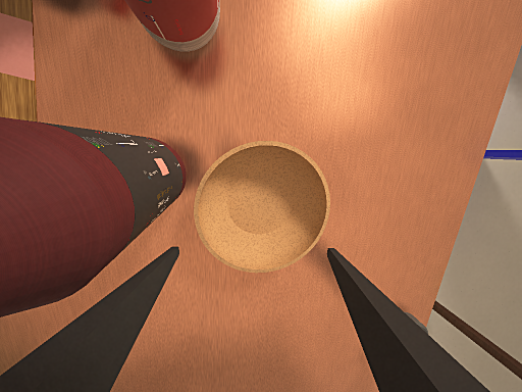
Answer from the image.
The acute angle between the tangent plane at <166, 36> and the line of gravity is 1 deg.
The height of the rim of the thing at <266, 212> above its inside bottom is 29 millimetres.
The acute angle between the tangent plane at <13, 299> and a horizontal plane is 59 deg.
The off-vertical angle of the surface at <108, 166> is 0 deg.
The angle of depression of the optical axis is 73 deg.
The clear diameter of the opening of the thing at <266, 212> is 121 millimetres.
